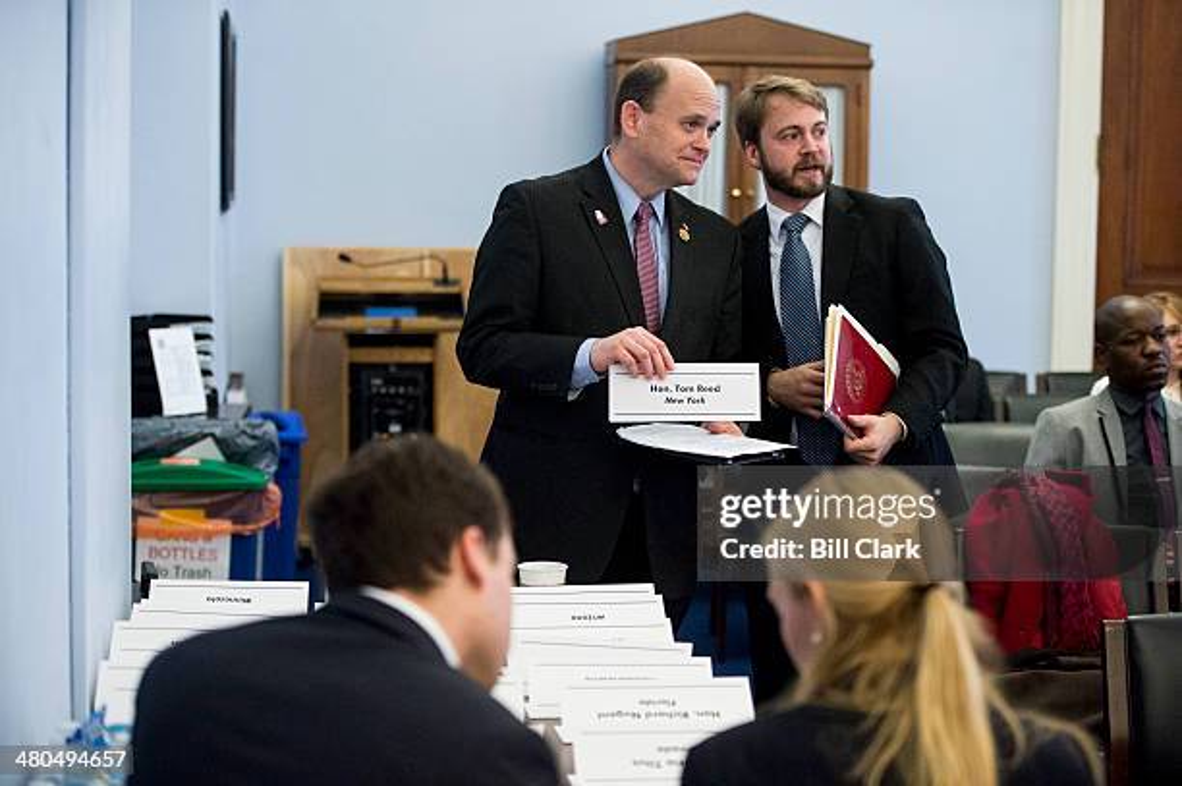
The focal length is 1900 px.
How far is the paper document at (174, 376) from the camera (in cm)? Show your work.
Edge pixels: (171, 326), (187, 415)
Actual span ≈ 31.6 cm
Span in the image = √((187 - 171)² + (415 - 326)²) = 90 px
Depth = focal length · actual span / span in the image = 1900 · 31.6 / 90 = 667.1 cm
